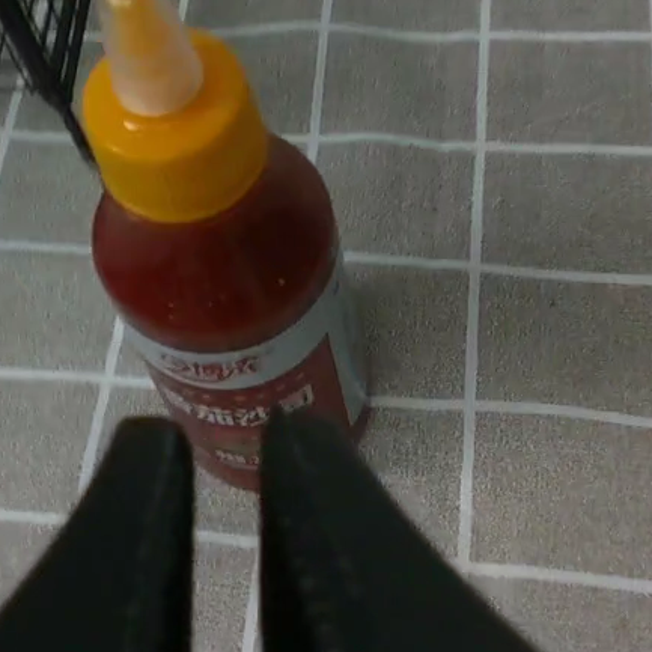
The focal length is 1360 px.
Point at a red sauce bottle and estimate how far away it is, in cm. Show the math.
Pixel: (219, 253)
Opposite edges: (97, 272), (313, 169)
Span in pixels = sqrt((313 - 97)**2 + (272 - 169)**2) = 239 px
True span ~ 5.0 cm
Distance = focal length * true span / span in pixels = 1360 * 5.0 / 239 = 28.5 cm
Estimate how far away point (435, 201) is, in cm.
39.0
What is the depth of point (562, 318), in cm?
36.5
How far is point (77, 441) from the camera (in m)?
0.371
